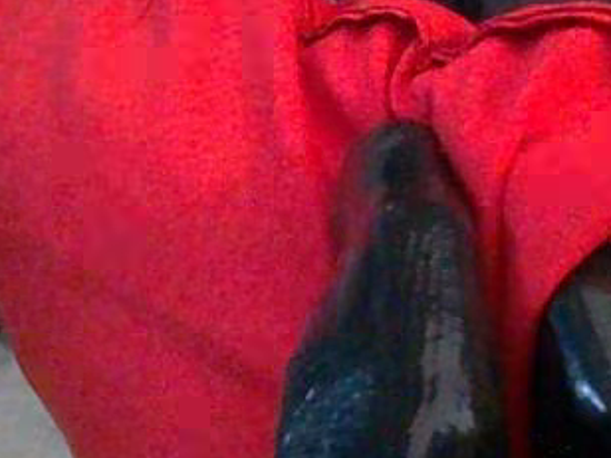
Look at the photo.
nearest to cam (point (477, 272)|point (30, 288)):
Point (477, 272).
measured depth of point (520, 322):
6.4 centimeters.
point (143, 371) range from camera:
11.5 centimeters.
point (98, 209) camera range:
12.5 centimeters.
